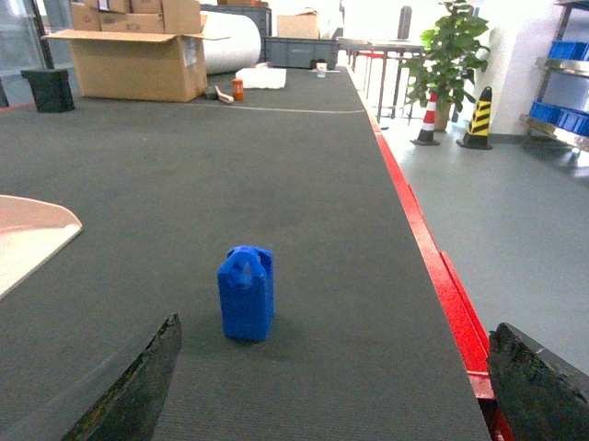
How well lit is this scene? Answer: The scene is brightly and fairly evenly lit.
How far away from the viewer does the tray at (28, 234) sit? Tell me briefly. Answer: The z-distance from the camera to the tray at (28, 234) is 534 millimetres.
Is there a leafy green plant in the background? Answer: Yes, there is a leafy green plant in the background.
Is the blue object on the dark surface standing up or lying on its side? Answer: The blue object is standing upright.
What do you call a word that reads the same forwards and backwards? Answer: A word that reads the same in both directions is called a palindrome.
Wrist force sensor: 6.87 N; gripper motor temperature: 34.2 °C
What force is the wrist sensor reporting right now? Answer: The wrist force sensor is reporting 6.87 N.
